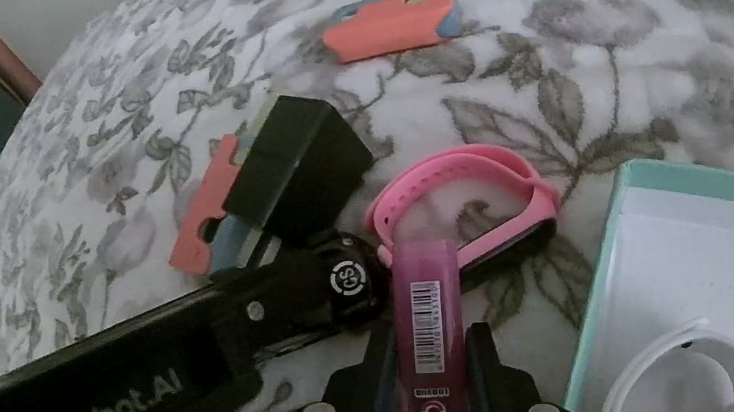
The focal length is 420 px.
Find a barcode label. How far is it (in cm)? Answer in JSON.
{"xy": [429, 358], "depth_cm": 11.5}
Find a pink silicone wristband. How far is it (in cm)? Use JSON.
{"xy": [473, 187], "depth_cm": 15.9}
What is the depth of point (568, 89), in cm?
16.4
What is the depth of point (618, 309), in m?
0.123
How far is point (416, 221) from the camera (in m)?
0.160
